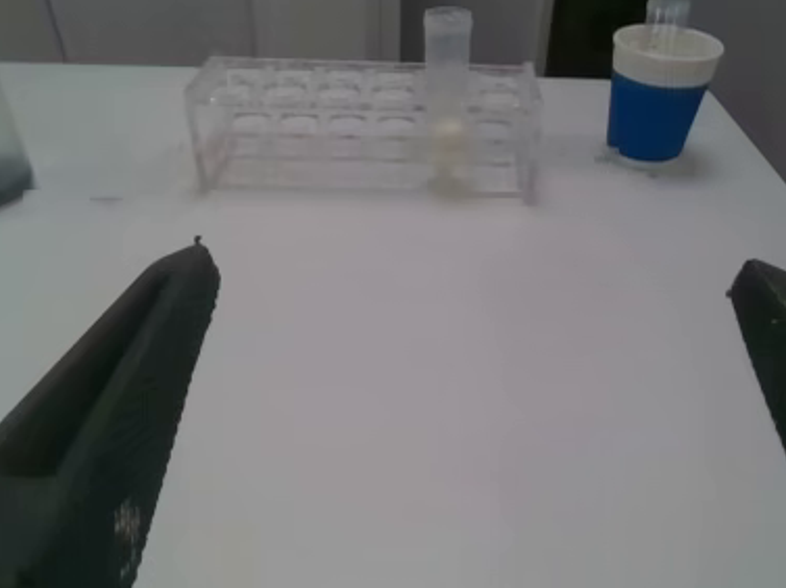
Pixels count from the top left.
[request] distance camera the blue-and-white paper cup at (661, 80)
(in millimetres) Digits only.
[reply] 476
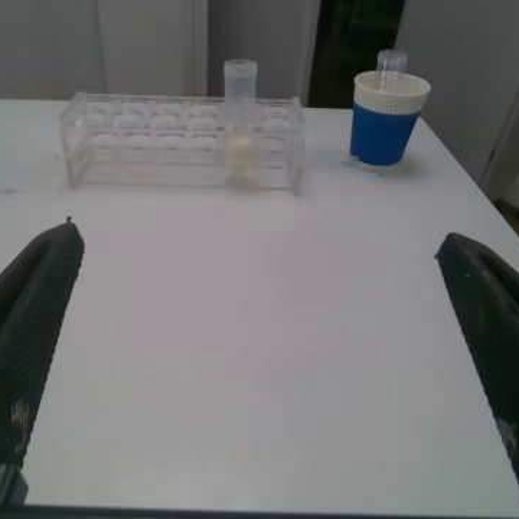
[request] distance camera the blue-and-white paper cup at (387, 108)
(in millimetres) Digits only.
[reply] 477
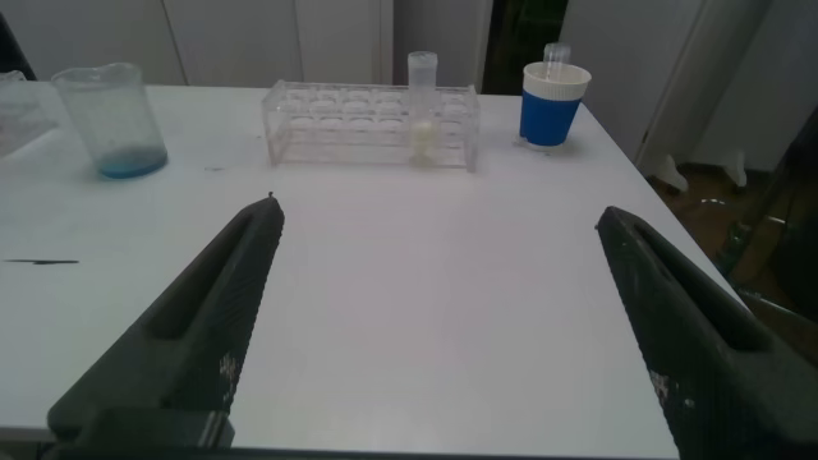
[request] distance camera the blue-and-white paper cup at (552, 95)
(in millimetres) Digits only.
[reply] 478
